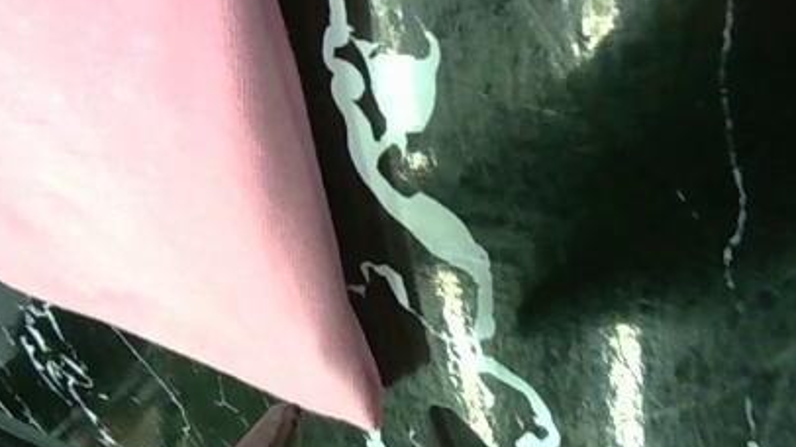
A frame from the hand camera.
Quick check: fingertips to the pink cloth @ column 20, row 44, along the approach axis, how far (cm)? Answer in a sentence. It's 5.1 centimeters.
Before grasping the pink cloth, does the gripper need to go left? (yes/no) yes
